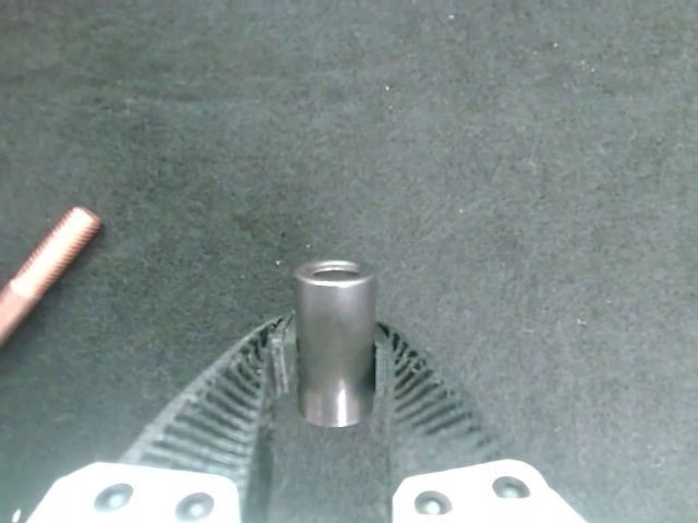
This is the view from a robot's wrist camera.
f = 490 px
Let me check the distance from the point at [381, 120] to the dark sleeve at pixel [336, 294]. Report lengths in millimeters.

76 mm

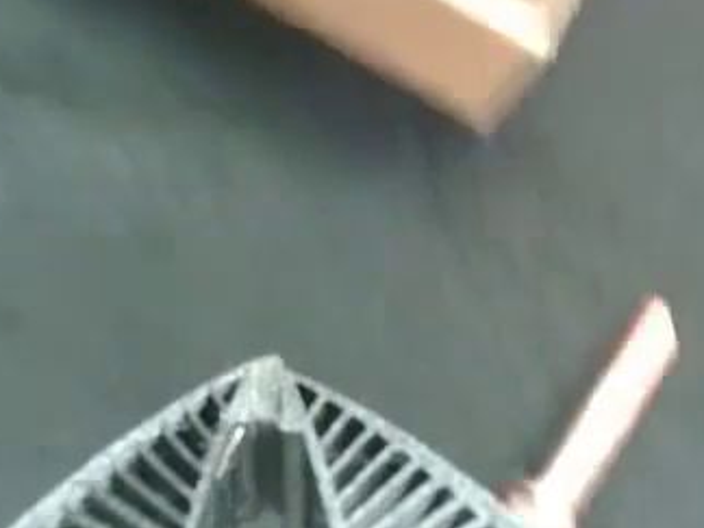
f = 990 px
Let me check the distance from the point at [153, 472] to the bolt at pixel [602, 413]. Report lengths in millimeters.

153 mm

